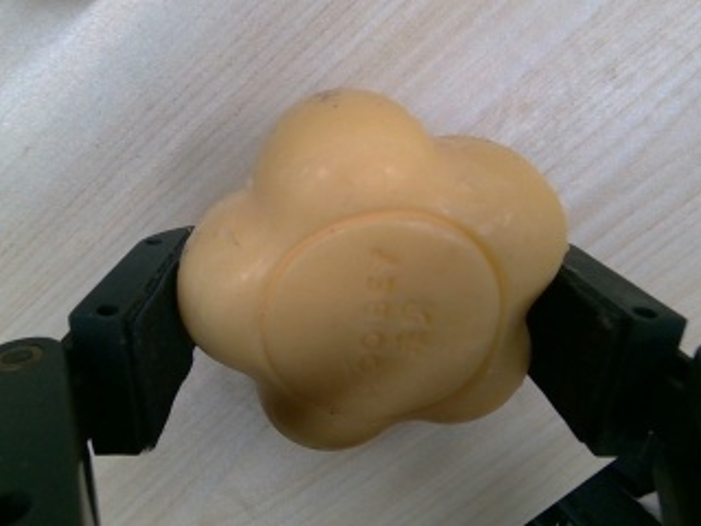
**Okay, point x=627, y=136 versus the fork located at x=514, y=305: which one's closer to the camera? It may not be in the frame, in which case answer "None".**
None

**Looking at this photo, what's the depth of the flower-shaped soap located at x=371, y=268? I need it in m. It may not be in the frame, in which case answer "None".**
about 0.072 metres

